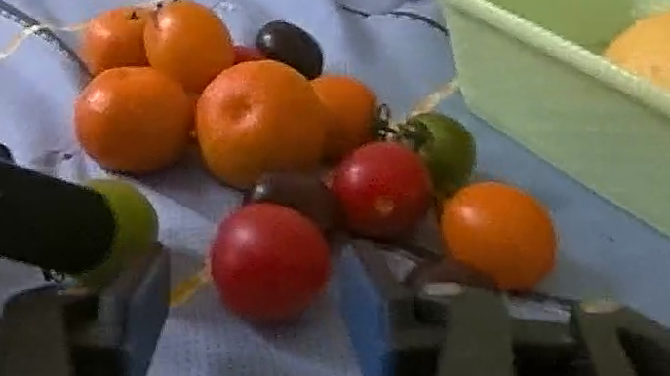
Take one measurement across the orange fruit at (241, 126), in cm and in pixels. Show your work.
True span ≈ 3.9 cm
Opposite edges: (198, 139), (321, 103)
Span in the image = √((321 − 198)² + (139 − 103)²) = 128 px
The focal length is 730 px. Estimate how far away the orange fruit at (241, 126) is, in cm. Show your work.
Distance = focal length × true span ÷ span in the image = 730 × 3.9 ÷ 128 = 22.2 cm
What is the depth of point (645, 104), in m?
0.20
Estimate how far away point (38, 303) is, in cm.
9.4
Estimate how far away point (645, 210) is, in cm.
22.3
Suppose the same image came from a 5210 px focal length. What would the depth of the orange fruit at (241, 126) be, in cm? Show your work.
Distance = focal length × true span ÷ span in the image = 5210 × 3.9 ÷ 128 = 158.7 cm
